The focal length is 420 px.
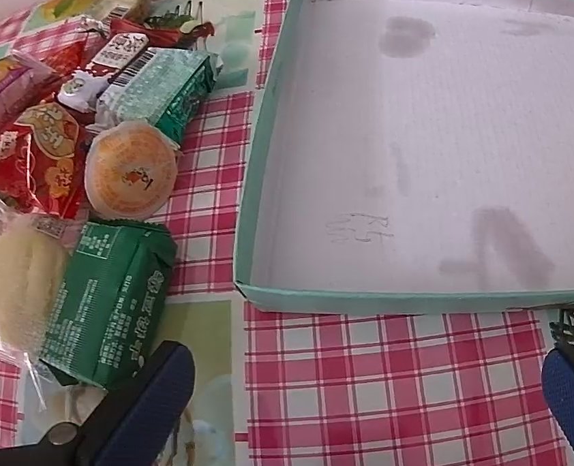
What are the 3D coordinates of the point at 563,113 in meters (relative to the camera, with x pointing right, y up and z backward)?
(0.152, 0.068, -0.190)

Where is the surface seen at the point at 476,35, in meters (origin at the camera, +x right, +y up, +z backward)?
(0.118, 0.129, -0.230)

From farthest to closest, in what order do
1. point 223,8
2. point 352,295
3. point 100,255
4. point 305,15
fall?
point 223,8, point 305,15, point 100,255, point 352,295

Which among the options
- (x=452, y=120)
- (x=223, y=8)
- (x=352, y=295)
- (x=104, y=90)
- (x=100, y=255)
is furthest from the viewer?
(x=223, y=8)

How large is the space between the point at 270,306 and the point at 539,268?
0.376ft

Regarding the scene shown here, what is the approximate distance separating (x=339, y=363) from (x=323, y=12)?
224 mm

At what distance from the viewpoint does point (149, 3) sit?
284mm

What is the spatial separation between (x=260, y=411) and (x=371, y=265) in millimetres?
75

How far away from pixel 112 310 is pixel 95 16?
24.0cm

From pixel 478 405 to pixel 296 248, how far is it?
0.100m

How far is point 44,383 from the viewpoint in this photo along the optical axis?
0.171 m

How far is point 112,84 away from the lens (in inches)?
8.77

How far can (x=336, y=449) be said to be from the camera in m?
0.142

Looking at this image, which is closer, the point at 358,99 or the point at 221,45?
the point at 358,99

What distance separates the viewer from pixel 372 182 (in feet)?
0.621

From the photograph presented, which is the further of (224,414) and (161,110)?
(161,110)

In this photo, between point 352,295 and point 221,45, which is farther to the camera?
point 221,45

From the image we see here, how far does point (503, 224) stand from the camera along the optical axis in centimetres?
16.8

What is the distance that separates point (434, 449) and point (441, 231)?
9.2cm

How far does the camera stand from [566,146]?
0.180 meters

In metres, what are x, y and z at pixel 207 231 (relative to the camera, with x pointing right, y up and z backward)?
(-0.038, 0.000, -0.196)

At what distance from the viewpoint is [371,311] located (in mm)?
155

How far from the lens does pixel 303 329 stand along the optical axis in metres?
0.167
